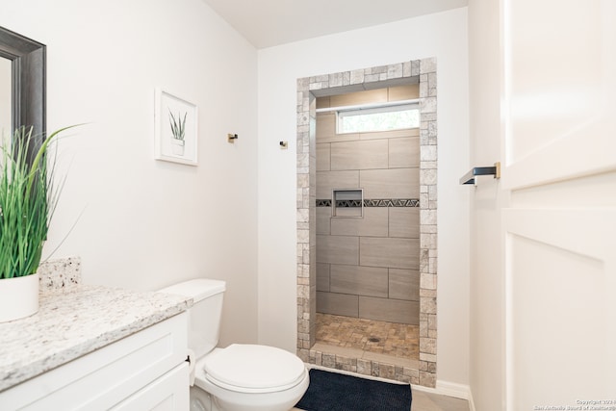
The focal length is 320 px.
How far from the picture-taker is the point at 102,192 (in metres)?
1.42

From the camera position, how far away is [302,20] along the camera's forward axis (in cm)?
228

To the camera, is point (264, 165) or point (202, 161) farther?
point (264, 165)

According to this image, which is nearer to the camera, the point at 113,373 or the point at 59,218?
the point at 113,373

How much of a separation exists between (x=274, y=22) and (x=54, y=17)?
1433 millimetres

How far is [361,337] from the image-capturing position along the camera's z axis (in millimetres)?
2891

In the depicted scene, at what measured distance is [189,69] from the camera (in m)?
1.93

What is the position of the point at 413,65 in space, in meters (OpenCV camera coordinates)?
(0.74, -0.98, 2.23)

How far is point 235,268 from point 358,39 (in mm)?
1945

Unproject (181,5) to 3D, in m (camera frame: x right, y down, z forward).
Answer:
(-0.75, -1.19, 1.88)

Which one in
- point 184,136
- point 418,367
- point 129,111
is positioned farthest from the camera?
point 418,367

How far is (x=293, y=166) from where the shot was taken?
2568mm

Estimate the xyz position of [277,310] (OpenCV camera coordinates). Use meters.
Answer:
(-0.25, 0.87, 2.62)

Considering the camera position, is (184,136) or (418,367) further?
(418,367)

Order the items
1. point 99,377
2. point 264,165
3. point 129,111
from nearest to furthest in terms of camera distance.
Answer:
point 99,377 < point 129,111 < point 264,165

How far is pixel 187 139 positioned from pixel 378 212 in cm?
214

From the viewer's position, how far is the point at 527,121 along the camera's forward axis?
0.67 metres

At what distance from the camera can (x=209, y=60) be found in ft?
6.91

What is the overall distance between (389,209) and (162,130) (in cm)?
233

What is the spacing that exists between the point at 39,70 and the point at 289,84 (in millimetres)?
1715

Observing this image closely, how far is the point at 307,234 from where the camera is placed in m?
2.52

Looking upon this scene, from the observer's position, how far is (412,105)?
3186 mm

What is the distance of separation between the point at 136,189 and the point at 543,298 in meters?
1.65
